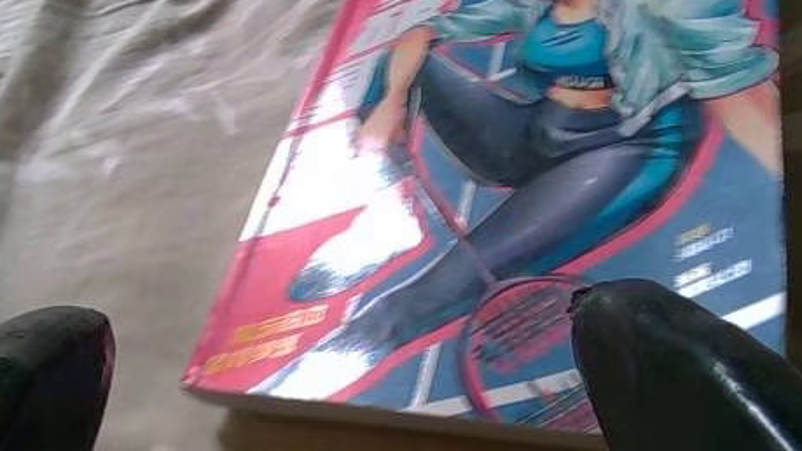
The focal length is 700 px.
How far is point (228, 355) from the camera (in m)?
0.191
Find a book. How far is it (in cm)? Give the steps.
Pixel: (533, 117)
Opposite edges: (271, 161), (780, 161)
Apparent span = 780 - 271 = 509 px
Real span ~ 14.4 cm
Distance = focal length * real span / apparent span = 700 * 14.4 / 509 = 19.8 cm
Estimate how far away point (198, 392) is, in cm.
18.9
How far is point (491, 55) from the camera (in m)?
0.212
